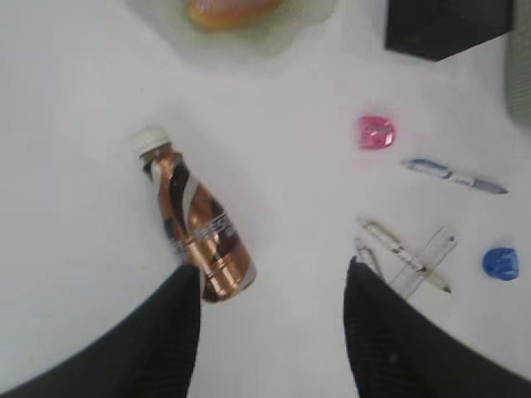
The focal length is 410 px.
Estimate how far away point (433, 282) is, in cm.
46.8
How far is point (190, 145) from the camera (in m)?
0.396
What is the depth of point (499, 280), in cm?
50.1
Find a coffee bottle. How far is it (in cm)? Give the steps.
Location: (195, 228)
Edge pixels: (141, 131), (237, 293)
Apparent span = √((237 - 141)² + (293 - 131)²) = 188 px
Actual span ≈ 16.3 cm
Distance from the camera = focal length × actual span / apparent span = 410 × 16.3 / 188 = 35.5 cm
